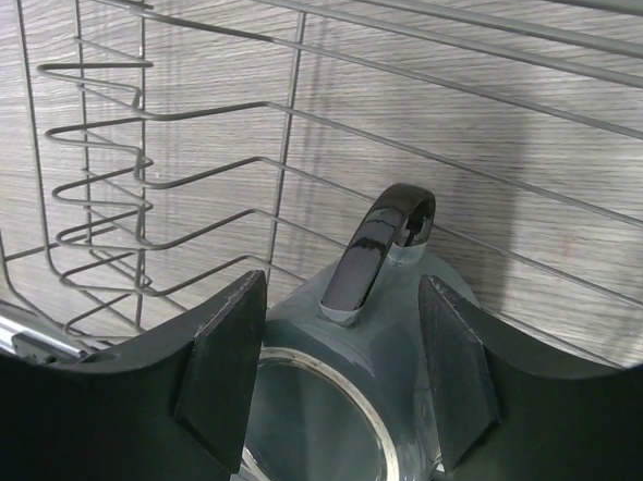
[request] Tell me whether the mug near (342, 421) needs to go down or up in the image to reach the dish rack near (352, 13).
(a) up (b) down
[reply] a
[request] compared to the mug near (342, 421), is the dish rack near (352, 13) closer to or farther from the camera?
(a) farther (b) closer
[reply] a
